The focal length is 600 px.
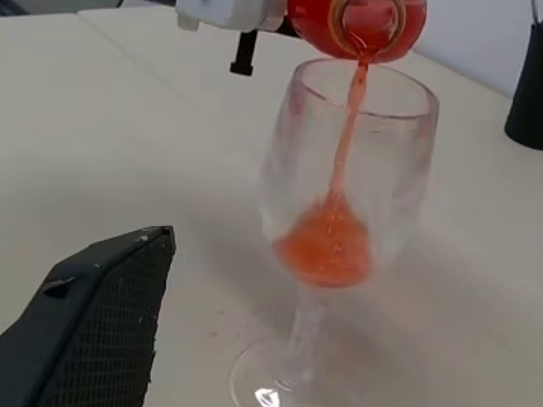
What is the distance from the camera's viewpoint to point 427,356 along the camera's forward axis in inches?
13.71

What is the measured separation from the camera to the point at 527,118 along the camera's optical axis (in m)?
0.59

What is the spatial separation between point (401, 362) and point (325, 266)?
12.2cm

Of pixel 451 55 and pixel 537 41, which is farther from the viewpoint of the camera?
pixel 451 55

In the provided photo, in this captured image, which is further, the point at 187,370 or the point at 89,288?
the point at 187,370

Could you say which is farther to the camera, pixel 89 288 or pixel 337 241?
pixel 337 241

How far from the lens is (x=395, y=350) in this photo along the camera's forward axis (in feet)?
1.15

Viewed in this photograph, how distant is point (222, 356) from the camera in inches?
13.08

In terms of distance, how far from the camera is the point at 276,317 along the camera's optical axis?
1.186 ft

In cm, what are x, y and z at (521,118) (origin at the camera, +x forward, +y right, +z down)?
(59.9, 25.9, -8.9)

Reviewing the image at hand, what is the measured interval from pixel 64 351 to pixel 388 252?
20.8 cm

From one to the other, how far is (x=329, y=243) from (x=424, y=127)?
0.06m

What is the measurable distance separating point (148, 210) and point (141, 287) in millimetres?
345

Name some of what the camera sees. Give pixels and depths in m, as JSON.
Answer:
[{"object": "drink", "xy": [323, 240], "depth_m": 0.248}]

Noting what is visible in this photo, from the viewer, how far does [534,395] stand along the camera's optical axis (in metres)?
0.33

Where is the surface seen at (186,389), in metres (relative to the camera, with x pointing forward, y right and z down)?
(0.312, -0.043, 0.095)

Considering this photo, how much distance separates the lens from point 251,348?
1.109ft

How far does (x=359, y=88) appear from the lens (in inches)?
9.96
